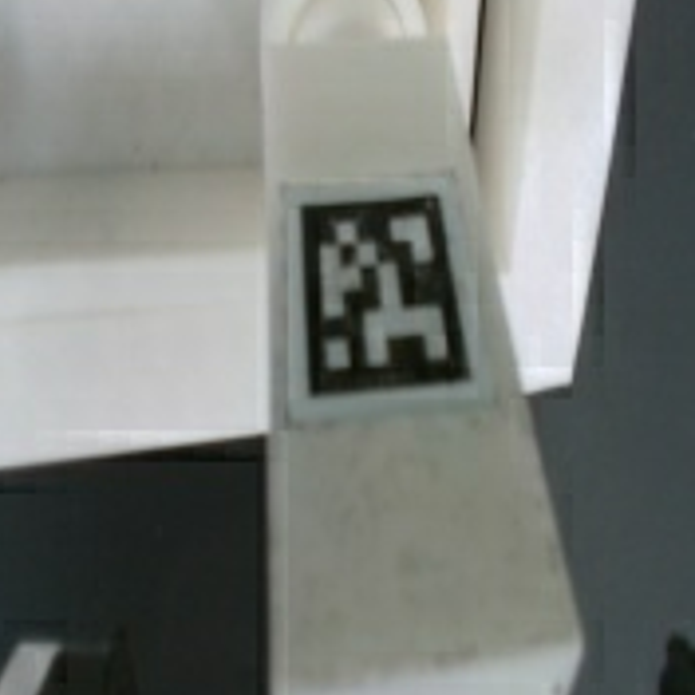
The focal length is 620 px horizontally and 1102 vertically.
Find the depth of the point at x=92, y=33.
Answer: 0.139 meters
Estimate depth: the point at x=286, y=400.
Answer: 0.075 meters
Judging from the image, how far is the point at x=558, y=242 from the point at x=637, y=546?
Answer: 0.111 meters
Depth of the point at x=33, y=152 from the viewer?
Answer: 0.145 meters
